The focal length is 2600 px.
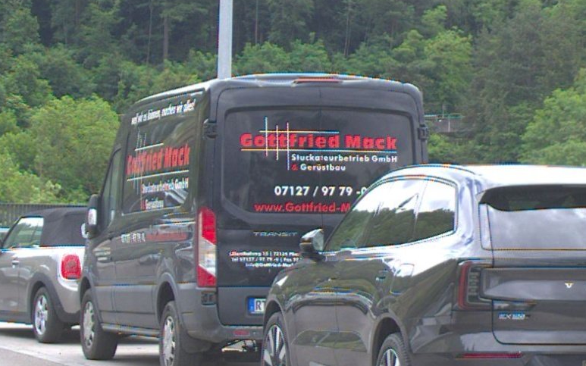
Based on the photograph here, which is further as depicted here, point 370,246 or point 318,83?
point 318,83

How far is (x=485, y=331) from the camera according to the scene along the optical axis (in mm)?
14362

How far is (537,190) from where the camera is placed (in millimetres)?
14593

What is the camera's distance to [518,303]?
1420cm

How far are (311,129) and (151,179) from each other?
2.47 meters

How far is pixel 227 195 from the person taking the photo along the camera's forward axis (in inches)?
808

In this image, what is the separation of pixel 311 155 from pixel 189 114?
1643 mm

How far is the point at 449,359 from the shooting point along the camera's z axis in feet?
47.2

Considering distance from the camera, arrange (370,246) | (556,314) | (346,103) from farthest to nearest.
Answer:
(346,103), (370,246), (556,314)

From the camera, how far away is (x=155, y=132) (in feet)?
74.7

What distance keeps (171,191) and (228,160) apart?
1674mm

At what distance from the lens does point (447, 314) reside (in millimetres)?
14685

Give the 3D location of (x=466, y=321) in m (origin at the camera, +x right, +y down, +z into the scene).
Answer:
(0.95, 0.75, 14.19)

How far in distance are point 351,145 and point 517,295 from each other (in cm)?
656

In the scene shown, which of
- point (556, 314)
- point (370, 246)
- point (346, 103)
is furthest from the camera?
point (346, 103)

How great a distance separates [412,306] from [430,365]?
46 centimetres

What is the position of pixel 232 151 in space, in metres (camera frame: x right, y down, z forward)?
(-0.48, -0.24, 20.51)

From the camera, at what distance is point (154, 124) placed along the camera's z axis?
22.9 meters

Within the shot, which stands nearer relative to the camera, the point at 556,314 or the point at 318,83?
the point at 556,314

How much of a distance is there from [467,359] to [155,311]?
872cm

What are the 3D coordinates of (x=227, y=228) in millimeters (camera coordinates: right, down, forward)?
(-514, 360, 20555)

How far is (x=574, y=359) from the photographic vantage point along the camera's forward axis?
14230mm

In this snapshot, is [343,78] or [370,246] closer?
[370,246]
